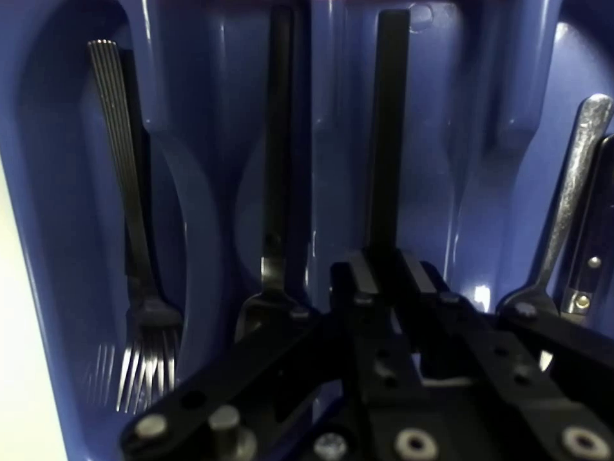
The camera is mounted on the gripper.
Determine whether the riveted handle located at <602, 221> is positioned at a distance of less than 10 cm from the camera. no
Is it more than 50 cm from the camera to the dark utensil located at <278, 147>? no
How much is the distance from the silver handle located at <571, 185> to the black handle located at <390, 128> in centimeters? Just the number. 10.2
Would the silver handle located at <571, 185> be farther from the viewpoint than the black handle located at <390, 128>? yes
